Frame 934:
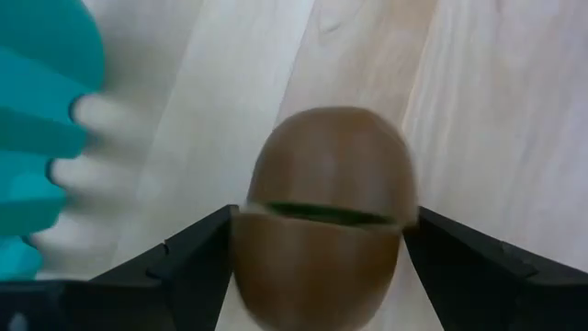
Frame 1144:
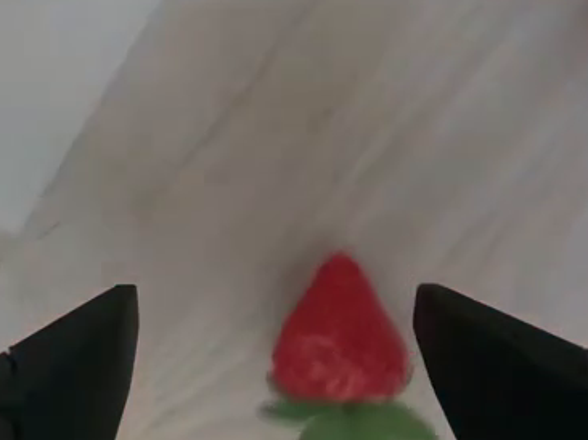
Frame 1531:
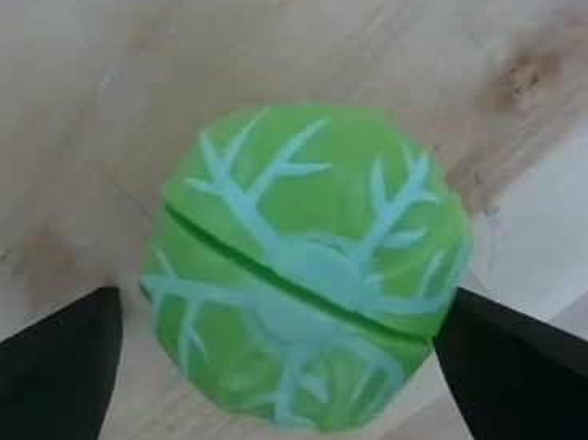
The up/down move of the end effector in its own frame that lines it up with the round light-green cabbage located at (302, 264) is 0.025 m up.
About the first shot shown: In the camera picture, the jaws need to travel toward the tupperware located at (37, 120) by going up.
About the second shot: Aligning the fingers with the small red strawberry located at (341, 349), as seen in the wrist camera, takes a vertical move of 0.016 m down.
